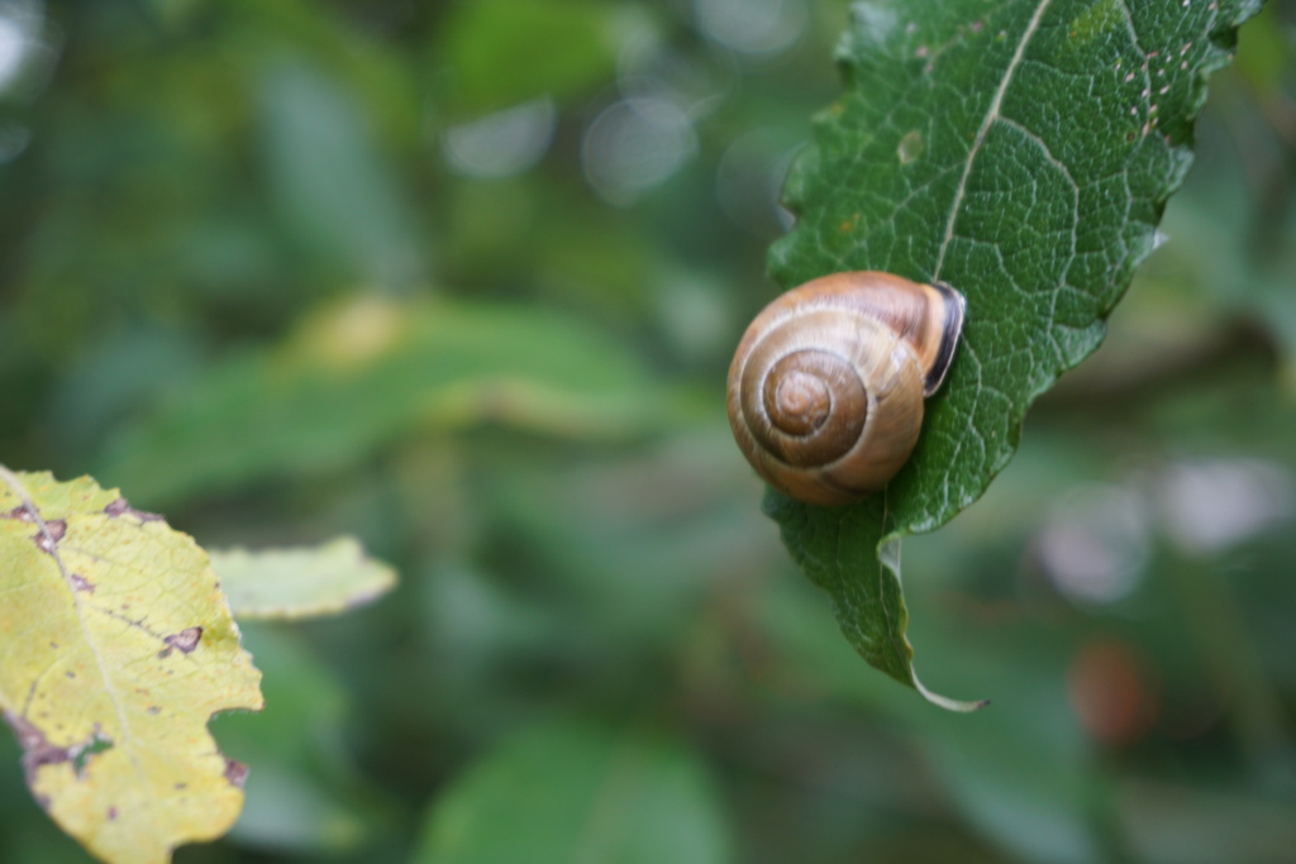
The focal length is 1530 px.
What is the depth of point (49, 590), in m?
0.105
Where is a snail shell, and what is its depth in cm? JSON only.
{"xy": [842, 382], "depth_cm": 12.8}
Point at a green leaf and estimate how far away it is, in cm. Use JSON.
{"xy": [382, 395], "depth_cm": 21.3}
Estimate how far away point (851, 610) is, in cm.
10.9
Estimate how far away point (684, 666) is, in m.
0.256
